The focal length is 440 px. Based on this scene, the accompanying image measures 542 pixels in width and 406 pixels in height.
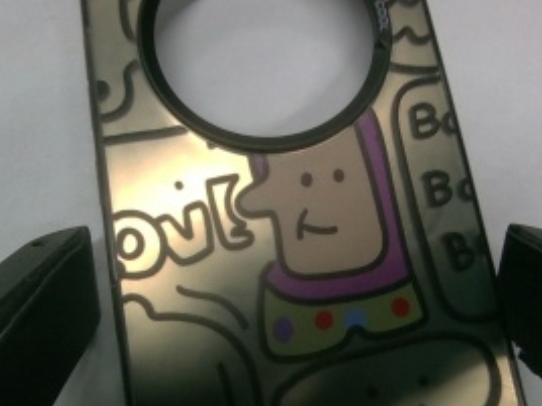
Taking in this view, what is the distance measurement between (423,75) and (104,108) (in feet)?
0.221

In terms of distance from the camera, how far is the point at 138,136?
0.291 feet

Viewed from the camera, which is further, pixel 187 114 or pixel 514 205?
pixel 514 205

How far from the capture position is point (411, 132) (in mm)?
94

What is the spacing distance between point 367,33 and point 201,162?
0.194 ft

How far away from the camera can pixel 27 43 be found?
10.8 centimetres

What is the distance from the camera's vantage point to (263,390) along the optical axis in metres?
0.084

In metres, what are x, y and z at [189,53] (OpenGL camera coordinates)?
(-0.021, 0.038, -0.111)

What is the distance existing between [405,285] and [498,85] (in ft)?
0.207

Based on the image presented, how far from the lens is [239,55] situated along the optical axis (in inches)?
4.43

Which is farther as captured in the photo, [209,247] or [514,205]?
[514,205]

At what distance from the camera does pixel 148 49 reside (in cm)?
9.6

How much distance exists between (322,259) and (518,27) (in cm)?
8.6

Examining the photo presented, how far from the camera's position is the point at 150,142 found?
9.0 cm

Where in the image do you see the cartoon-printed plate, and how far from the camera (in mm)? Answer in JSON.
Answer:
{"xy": [298, 277], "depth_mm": 89}

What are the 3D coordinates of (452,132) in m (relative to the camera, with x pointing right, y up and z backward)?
(0.037, 0.015, -0.093)

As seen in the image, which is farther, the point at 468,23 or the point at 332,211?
the point at 468,23

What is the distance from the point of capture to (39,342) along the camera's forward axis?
0.065m
